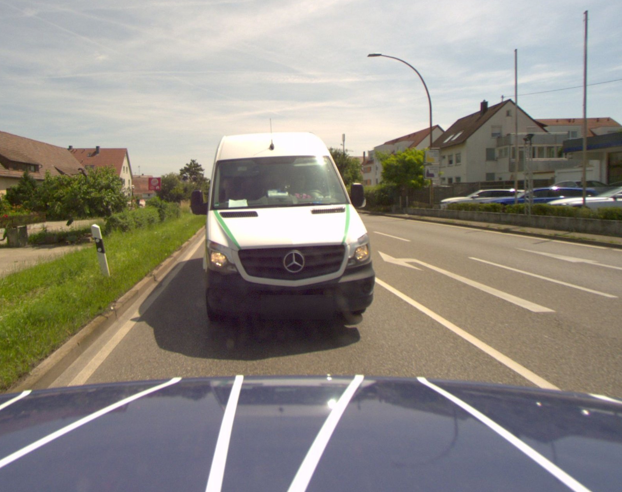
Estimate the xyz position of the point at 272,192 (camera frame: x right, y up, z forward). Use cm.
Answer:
(-68, 87, 568)

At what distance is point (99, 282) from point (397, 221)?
1791 cm

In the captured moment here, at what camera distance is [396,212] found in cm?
2620

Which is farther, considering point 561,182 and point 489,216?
point 561,182

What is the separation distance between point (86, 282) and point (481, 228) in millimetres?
14225

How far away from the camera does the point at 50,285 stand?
6460mm

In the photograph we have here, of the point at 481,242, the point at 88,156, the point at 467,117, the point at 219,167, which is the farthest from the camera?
the point at 88,156

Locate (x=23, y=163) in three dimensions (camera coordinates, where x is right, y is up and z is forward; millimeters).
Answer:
(-32032, 8888, 33148)

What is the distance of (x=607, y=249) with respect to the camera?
35.2 ft

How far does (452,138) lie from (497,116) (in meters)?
5.67

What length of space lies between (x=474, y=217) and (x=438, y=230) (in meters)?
3.11

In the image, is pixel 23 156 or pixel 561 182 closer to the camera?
pixel 561 182

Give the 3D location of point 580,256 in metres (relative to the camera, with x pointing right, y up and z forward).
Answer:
(6.10, -0.14, 9.92)

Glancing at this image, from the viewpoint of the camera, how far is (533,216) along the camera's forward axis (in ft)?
50.1

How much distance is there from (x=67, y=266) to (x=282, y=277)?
6.79 m

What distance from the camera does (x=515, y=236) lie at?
13.7m

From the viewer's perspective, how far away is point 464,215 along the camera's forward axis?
18.8 m

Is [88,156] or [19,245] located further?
[88,156]

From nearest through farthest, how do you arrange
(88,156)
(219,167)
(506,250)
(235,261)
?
(235,261)
(219,167)
(506,250)
(88,156)

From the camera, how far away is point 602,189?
23075 mm

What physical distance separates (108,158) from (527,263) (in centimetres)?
7184

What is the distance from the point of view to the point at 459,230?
52.0 feet

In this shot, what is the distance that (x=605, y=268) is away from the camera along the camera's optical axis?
28.5 ft
